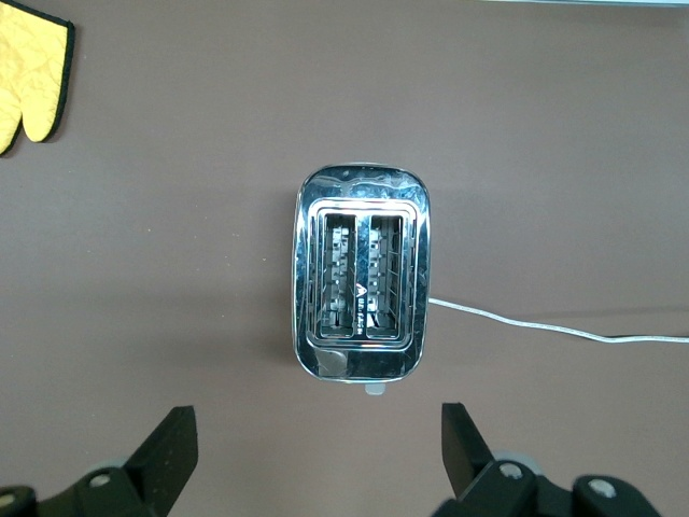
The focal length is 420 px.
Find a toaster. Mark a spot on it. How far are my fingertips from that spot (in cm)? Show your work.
Where the fingertips would meet: pixel (319, 411), depth ≈ 16.4 cm
Toaster: pixel (365, 273), depth ≈ 47.6 cm
Forward = object depth - fingertip depth = 47.6 - 16.4 = 31.2 cm
Right of the fingertips ≈ 3.2 cm
Down from the fingertips ≈ -4.5 cm
Total distance = sqrt(forward^2 + right^2 + down^2) = sqrt(31.2^2 + 3.2^2 + (-4.5)^2) = 31.7 cm
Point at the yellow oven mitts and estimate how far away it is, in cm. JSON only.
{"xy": [27, 81], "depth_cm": 59.9}
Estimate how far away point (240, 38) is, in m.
0.62
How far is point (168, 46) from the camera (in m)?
0.62
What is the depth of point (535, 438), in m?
0.66
